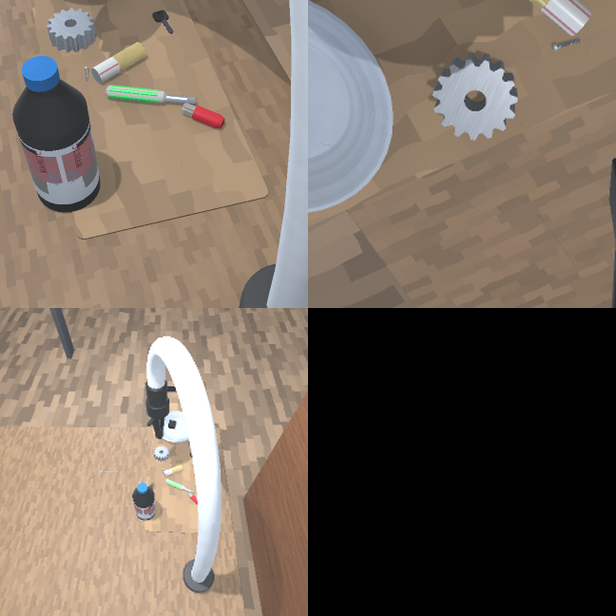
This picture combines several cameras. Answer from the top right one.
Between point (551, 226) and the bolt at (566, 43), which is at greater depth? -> point (551, 226)
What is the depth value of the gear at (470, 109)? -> approx. 34.5 cm
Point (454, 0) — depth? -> approx. 33.5 cm
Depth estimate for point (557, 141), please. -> approx. 37.4 cm
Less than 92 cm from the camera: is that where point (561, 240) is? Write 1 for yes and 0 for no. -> 1
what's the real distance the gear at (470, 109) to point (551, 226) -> approx. 13.1 cm
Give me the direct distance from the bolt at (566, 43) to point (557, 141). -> approx. 7.8 cm
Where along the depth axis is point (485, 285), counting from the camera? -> approx. 43.4 cm
